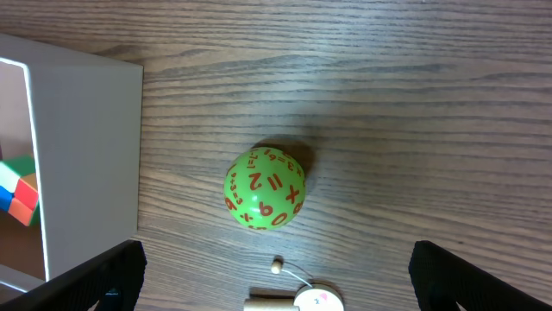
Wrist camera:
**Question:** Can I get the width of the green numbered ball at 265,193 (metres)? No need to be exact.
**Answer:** 0.06 metres.

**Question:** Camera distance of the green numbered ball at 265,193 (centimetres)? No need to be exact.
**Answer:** 19 centimetres.

